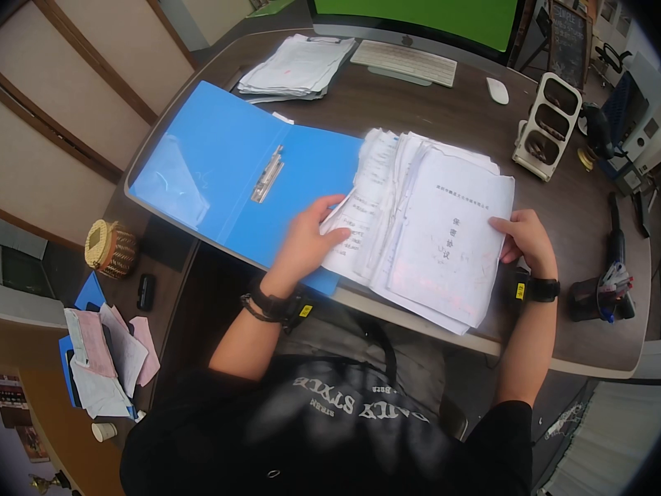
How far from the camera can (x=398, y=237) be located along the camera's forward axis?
1.334 feet

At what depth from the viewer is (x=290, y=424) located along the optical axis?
225mm

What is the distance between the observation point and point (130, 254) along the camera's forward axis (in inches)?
23.63

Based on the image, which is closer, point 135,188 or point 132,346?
point 135,188

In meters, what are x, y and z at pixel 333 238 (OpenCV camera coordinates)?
(0.004, -0.014, 0.388)

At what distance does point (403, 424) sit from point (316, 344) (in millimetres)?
259

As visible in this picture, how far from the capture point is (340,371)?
1.360 ft

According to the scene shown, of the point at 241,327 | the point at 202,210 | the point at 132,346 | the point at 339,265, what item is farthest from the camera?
the point at 132,346

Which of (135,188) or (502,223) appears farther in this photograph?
(135,188)

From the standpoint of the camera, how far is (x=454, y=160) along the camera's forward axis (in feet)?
1.449

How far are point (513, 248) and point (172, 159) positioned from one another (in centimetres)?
70.5

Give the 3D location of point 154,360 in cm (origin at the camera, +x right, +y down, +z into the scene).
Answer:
(-50.7, 32.9, 55.6)

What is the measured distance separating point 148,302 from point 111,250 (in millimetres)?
196

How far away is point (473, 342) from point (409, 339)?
0.578ft

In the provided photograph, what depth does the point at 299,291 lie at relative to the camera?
38.1 centimetres

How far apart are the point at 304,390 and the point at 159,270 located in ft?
1.893

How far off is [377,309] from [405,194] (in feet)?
0.672

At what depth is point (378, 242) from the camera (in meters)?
0.412

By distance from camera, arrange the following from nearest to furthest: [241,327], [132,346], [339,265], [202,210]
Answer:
1. [241,327]
2. [339,265]
3. [202,210]
4. [132,346]

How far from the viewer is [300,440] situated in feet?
0.663

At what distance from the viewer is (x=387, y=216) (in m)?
0.427

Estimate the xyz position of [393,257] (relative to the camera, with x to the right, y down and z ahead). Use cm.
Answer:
(10.0, 1.5, 39.7)

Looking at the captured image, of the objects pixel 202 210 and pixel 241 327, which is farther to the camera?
pixel 202 210
